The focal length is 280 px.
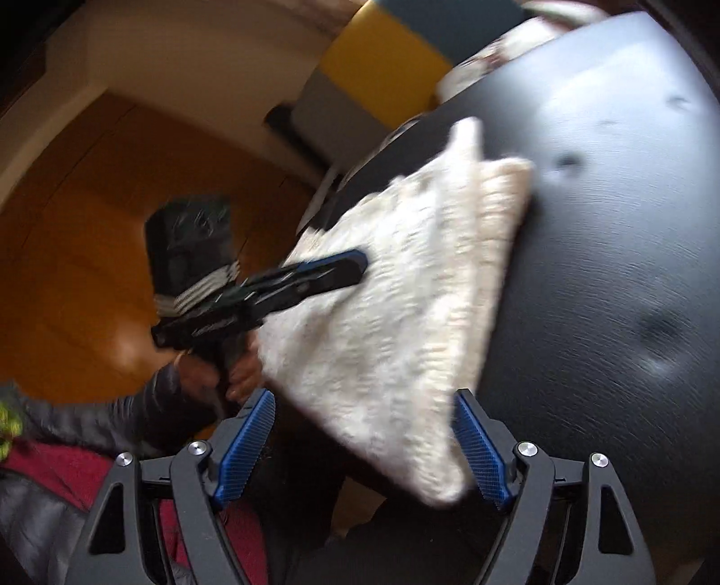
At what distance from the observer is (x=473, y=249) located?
15.0 centimetres

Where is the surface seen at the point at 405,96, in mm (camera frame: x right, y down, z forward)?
(176, -806, 780)

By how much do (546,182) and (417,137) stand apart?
31.6 centimetres

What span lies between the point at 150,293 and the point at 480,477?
5.050 ft

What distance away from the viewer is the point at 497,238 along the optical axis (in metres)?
0.150

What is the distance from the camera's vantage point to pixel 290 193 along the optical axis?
5.332 feet

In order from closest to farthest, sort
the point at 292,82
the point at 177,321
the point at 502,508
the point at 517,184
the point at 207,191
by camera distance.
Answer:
the point at 502,508 < the point at 517,184 < the point at 177,321 < the point at 292,82 < the point at 207,191

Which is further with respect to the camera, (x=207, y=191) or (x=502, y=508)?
(x=207, y=191)

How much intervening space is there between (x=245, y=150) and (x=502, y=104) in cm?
176.5

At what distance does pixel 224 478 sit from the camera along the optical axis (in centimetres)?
6.2

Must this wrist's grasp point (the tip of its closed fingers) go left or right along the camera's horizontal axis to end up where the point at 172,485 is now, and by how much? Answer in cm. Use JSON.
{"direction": "left", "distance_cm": 5.1}

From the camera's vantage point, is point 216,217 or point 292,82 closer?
point 216,217

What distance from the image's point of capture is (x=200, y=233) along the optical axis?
7.96 inches

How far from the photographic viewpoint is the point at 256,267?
4.798 ft

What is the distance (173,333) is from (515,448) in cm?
23.2

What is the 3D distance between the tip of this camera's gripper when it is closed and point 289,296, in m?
0.087

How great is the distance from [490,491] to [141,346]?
1515 millimetres

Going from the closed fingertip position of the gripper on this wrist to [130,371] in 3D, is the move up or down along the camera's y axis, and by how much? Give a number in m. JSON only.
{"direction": "down", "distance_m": 0.234}

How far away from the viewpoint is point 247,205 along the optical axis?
1.464m

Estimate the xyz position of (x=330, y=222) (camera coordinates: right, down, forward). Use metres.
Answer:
(-0.057, -0.199, 0.569)

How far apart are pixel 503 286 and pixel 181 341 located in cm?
23.6

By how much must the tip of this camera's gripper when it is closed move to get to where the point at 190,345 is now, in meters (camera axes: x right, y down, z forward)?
(-0.135, -0.013, 0.065)

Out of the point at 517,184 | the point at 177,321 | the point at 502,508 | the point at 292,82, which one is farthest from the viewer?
the point at 292,82

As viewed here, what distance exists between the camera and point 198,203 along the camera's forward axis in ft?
0.647

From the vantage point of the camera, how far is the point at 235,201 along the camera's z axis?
142.5 cm

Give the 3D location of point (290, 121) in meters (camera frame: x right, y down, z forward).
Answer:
(-0.335, -0.981, 1.127)

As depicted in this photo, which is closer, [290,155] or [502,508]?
[502,508]
